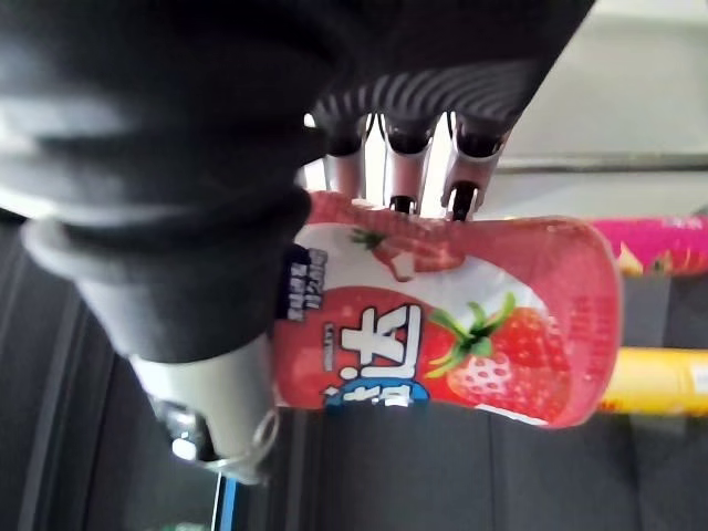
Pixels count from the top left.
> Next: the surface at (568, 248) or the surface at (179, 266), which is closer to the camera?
The surface at (179, 266) sits closer.
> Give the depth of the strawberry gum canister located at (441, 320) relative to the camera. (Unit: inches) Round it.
Maybe 4 in.
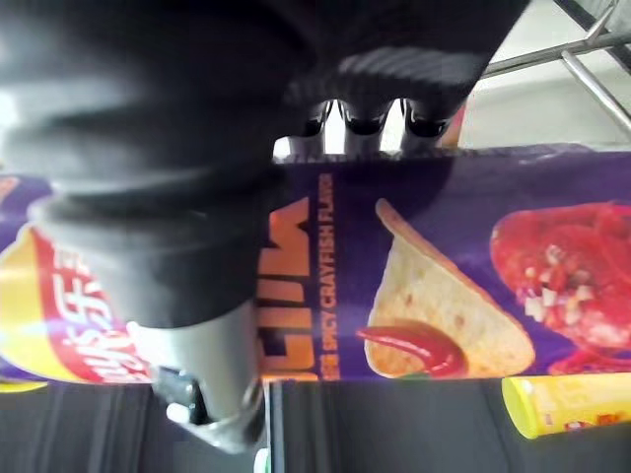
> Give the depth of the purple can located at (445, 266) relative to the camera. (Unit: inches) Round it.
Maybe 3 in.
